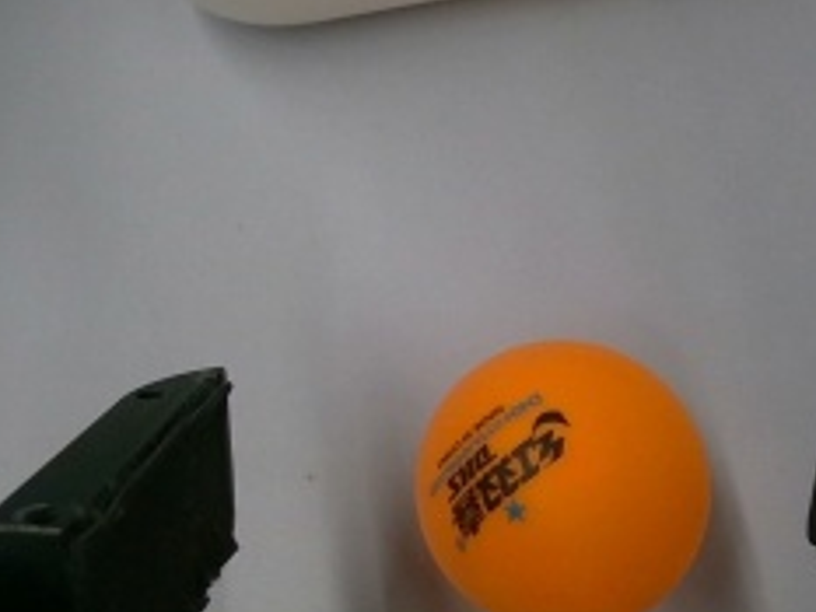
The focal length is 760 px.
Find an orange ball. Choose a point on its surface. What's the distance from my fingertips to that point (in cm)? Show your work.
Where the fingertips would meet: at (507, 400), depth ≈ 11.2 cm
Orange ball: at (565, 470), depth ≈ 9.2 cm
Forward = object depth - fingertip depth = 9.2 - 11.2 = -2.0 cm
Right of the fingertips ≈ 0.5 cm
Down from the fingertips ≈ 0.7 cm
Total distance = sqrt(forward^2 + right^2 + down^2) = sqrt((-2.0)^2 + 0.5^2 + 0.7^2) = 2.2 cm
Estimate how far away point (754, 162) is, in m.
0.147
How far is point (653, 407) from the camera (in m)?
0.098
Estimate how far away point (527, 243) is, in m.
0.144
